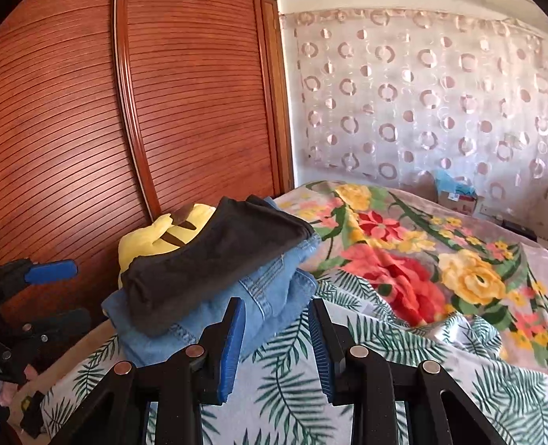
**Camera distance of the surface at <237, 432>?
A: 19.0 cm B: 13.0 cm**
A

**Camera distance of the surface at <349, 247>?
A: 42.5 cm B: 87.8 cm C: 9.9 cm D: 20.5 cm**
B

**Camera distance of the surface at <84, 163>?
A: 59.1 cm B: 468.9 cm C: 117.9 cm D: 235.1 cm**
A

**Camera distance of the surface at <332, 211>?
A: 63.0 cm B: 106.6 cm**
B

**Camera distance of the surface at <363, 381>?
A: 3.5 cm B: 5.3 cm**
B

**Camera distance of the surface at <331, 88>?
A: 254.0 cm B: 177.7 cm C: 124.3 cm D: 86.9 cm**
B

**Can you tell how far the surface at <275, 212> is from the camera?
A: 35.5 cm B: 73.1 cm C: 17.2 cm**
A

